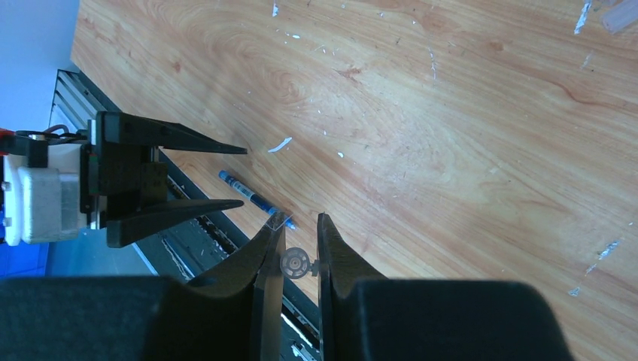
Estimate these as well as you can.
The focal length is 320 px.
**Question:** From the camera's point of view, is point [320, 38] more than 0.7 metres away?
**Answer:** No.

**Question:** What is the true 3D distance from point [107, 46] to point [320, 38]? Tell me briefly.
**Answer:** Measured point to point, point [107, 46] and point [320, 38] are 0.432 metres apart.

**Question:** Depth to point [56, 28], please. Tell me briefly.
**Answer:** Point [56, 28] lies at roughly 0.607 metres from the camera.

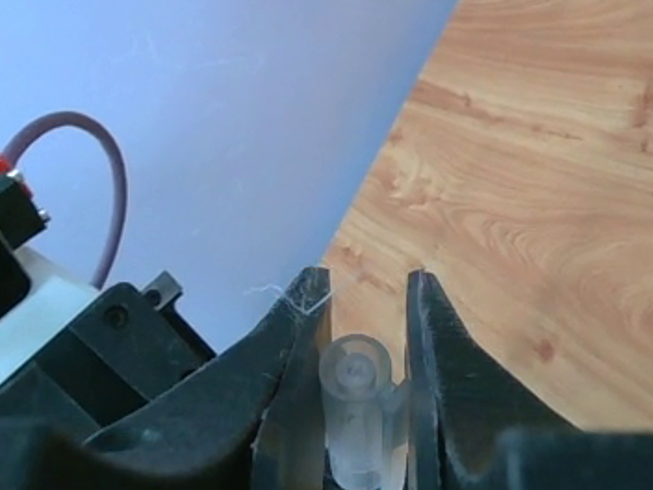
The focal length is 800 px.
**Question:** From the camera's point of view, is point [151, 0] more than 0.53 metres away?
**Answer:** Yes.

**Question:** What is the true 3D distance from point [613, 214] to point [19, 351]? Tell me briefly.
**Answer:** Measured point to point, point [613, 214] and point [19, 351] are 0.357 metres apart.

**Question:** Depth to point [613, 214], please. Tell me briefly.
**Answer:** Point [613, 214] lies at roughly 0.483 metres from the camera.

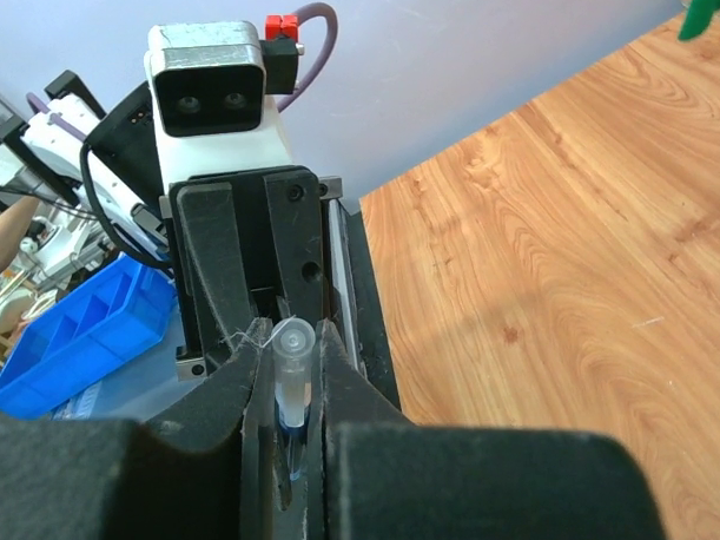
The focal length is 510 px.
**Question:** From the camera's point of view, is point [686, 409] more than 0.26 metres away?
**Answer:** Yes.

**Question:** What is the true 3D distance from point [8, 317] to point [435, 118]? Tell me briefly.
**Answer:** Measured point to point, point [8, 317] and point [435, 118] are 3.781 metres apart.

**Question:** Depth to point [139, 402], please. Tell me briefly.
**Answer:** Point [139, 402] lies at roughly 0.699 metres from the camera.

